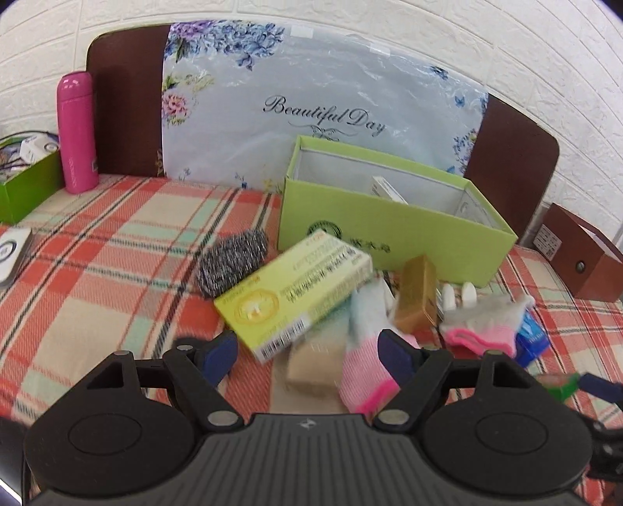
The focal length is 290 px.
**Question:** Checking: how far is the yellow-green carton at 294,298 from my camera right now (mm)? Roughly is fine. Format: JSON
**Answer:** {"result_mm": 213}

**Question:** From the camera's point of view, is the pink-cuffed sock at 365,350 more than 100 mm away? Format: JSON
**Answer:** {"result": true}

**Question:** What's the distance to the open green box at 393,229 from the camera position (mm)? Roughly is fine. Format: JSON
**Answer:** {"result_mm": 285}

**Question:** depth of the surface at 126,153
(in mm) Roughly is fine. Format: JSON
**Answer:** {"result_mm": 390}

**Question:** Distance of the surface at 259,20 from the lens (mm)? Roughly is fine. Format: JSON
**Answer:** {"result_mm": 292}

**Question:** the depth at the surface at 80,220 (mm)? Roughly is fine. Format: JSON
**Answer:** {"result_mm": 288}

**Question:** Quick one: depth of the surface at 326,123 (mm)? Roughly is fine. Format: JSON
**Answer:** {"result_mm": 374}

